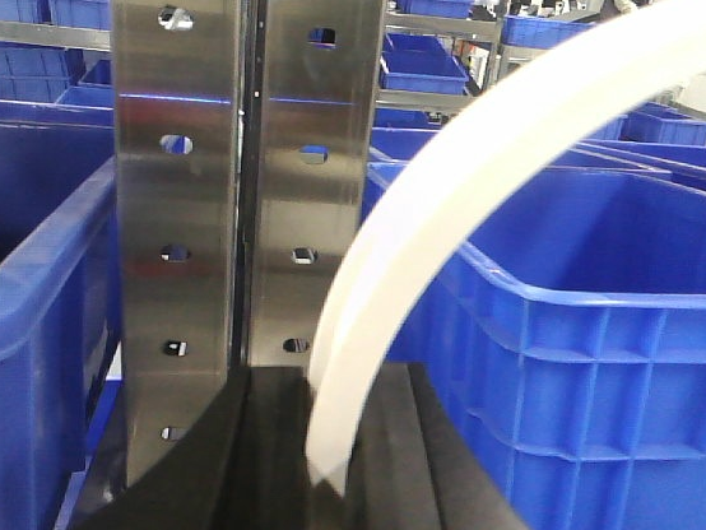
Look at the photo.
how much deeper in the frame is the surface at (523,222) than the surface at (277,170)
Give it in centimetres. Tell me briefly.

44.7 cm more distance.

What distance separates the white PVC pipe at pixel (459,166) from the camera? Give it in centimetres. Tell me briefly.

Depth: 8.2 cm.

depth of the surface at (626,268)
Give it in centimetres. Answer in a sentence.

The depth is 67.0 cm.

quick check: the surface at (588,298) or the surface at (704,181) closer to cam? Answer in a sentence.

The surface at (588,298) is closer.

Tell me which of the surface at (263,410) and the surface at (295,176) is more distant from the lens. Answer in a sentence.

It would be the surface at (295,176).

